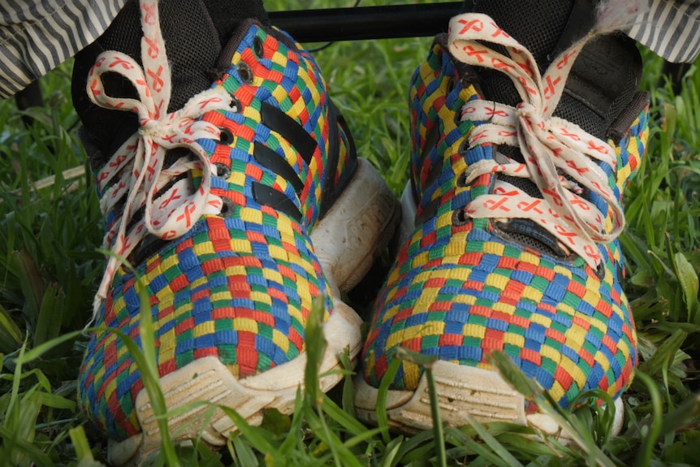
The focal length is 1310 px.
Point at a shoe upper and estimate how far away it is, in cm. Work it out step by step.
Pixel: (219, 222)
Opposite edges: (122, 436), (294, 43)
Apparent size = sqrt((294 - 122)^2 + (436 - 43)^2) = 429 px
Actual size: about 18.8 cm
Depth = focal length * actual size / apparent size = 1310 * 18.8 / 429 = 57.4 cm
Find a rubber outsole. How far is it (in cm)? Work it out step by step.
Pixel: (460, 402)
Opposite edges: (355, 397), (620, 414)
Apparent size = sqrt((620 - 355)^2 + (414 - 397)^2) = 266 px
Actual size: about 10.4 cm
Depth = focal length * actual size / apparent size = 1310 * 10.4 / 266 = 51.2 cm
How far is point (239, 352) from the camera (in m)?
0.521
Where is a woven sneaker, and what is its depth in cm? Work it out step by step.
Pixel: (508, 234)
Opposite edges: (479, 419), (508, 6)
Apparent size = sqrt((508 - 479)^2 + (419 - 6)^2) = 414 px
Actual size: about 17.7 cm
Depth = focal length * actual size / apparent size = 1310 * 17.7 / 414 = 56.0 cm
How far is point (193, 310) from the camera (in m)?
0.537
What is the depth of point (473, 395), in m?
0.513
